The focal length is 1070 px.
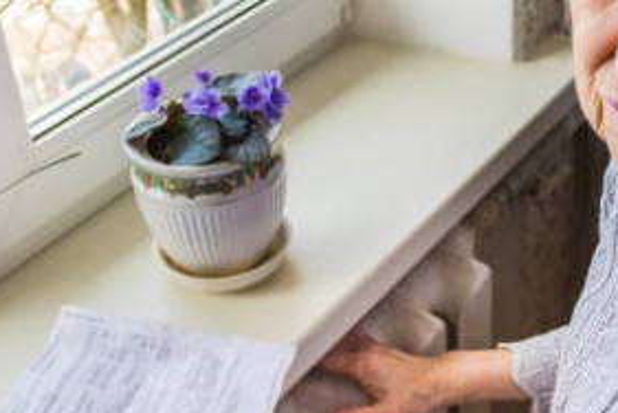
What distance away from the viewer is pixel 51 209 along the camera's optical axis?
112cm

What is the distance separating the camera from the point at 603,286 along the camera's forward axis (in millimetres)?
1042

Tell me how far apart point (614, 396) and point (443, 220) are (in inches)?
11.9

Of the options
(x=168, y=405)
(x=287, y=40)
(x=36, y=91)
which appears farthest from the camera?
(x=287, y=40)

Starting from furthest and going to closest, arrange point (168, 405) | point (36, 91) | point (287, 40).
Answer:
point (287, 40) → point (36, 91) → point (168, 405)

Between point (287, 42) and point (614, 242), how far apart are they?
53cm

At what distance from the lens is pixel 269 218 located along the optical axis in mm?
1017

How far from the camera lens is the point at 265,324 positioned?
3.34 ft

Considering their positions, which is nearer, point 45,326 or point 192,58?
point 45,326

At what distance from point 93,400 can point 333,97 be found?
0.58 m

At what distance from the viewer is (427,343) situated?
1173 mm

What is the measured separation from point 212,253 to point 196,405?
0.15 meters

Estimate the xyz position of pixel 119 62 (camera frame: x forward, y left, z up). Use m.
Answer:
(1.21, 0.21, 0.16)

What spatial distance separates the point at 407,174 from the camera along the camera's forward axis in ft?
3.97

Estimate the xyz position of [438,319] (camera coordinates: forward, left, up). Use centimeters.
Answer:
(120, -15, -13)

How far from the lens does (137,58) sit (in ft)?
3.98

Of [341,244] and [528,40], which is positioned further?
[528,40]

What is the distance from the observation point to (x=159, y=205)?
976 mm

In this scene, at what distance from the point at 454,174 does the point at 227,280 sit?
309 millimetres

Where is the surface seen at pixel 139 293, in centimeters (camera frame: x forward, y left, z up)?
(107, 17, -9)

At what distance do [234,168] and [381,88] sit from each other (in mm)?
492

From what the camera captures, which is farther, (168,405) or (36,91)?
(36,91)

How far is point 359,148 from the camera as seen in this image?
1.27m
